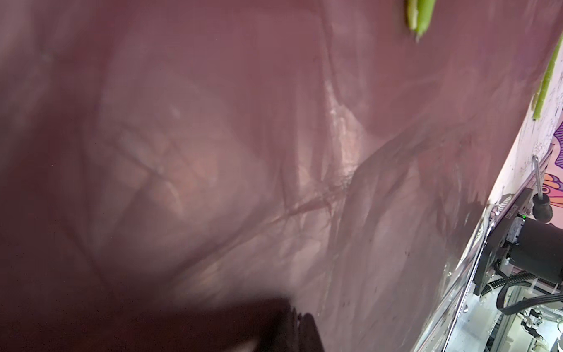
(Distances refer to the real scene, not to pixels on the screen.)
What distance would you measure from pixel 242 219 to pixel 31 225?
37 mm

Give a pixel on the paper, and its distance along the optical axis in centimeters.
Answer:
(216,100), 5.4 centimeters

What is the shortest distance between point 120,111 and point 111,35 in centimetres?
1.0

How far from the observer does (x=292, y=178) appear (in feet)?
0.242

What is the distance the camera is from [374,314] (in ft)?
0.475

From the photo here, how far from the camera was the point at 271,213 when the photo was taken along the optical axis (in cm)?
7.4

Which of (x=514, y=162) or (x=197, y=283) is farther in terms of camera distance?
(x=514, y=162)

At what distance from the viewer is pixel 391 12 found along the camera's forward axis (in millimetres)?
75

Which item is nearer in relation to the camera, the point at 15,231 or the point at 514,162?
the point at 15,231

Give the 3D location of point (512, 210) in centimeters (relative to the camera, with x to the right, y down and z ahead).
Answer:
(30.8, 4.3, 35.4)

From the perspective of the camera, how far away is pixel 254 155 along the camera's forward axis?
64 mm

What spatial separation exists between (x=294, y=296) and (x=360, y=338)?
0.074m

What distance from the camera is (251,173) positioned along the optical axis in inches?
2.56

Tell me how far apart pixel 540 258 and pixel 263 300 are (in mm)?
401

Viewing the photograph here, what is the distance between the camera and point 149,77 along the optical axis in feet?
0.152

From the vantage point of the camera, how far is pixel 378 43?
76mm

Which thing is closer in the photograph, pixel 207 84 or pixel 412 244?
pixel 207 84

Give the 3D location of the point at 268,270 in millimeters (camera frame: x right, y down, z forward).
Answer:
(-4, 25, 81)
